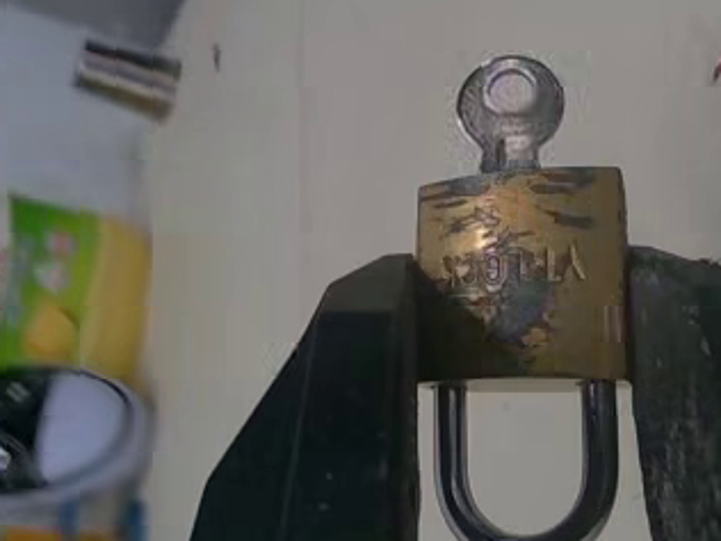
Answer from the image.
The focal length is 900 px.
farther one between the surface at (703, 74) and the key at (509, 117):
the surface at (703, 74)
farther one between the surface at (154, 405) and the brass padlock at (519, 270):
the surface at (154, 405)
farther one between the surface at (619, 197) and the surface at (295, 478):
the surface at (619, 197)
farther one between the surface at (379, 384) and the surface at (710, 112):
the surface at (710, 112)
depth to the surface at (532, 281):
93 mm
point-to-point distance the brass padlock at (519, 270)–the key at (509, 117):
20 mm
